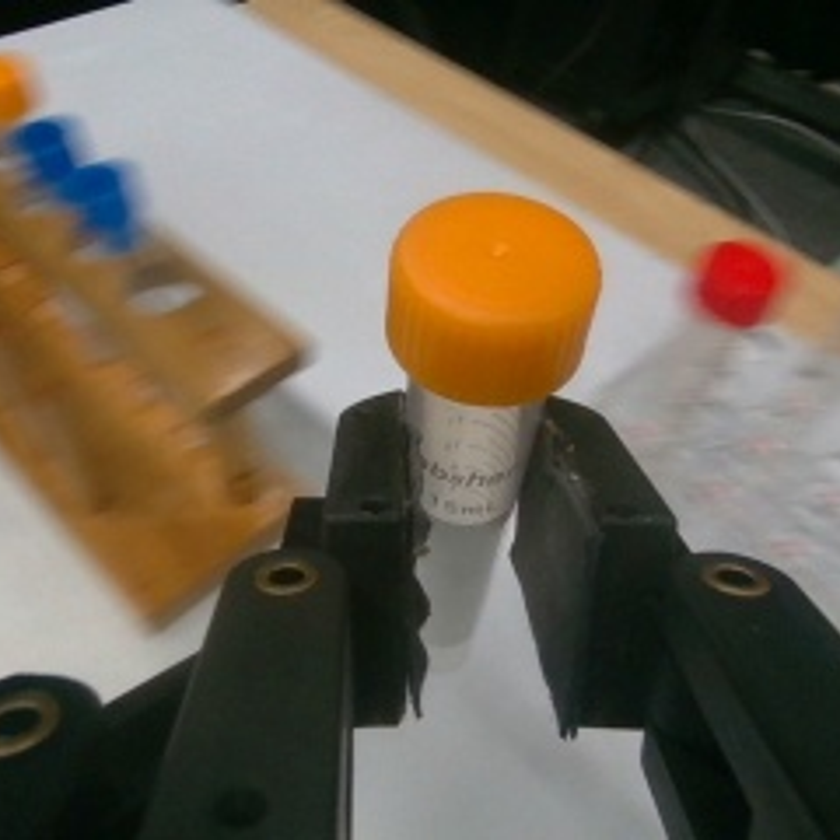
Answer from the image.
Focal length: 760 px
Is the orange-capped tube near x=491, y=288 to the left or right of the wooden tube rack near x=22, y=334 in the image?
right
So to get the orange-capped tube to the wooden tube rack near x=22, y=334, are we moving it closer to the camera or farther from the camera?
farther
Given a maximum jaw aperture of 0.03 m, is the orange-capped tube too wide to be grasped between the jaws? Answer yes or no.
no
